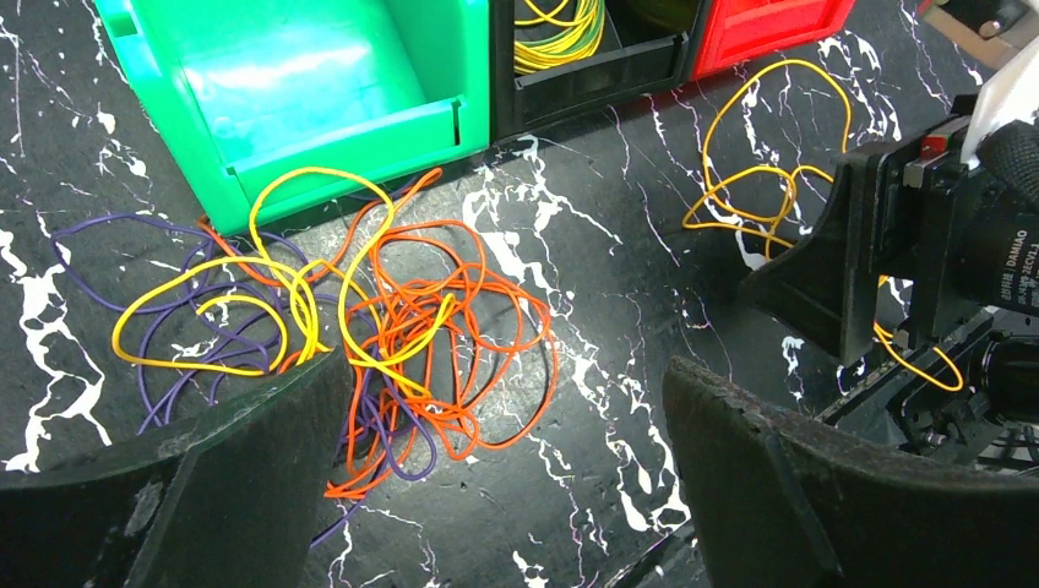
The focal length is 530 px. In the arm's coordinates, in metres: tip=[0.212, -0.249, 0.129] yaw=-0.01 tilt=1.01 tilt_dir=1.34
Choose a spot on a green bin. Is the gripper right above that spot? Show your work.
Green bin: at (283, 85)
Where the gripper would land: (427, 356)
Offset right in the picture: about -0.069 m
Offset up in the picture: about 0.122 m
Picture right, in the arm's axes = (cos(yaw), sin(yaw)) = (cos(-0.01), sin(-0.01)) = (1.000, -0.010)
Picture up, in the arm's axes = (-sin(yaw), cos(yaw)) = (0.010, 1.000)
Move = offset right * picture right + offset up * picture up = -0.069 * (1.000, -0.010) + 0.122 * (0.010, 1.000) = (-0.068, 0.123) m
Target = tip + move = (0.212, -0.249) + (-0.068, 0.123) = (0.144, -0.126) m
Length of the move = sqrt((-0.068)^2 + 0.123^2) = 0.141 m
Lined up (within 0.02 m)? 0.141 >= 0.02, so no
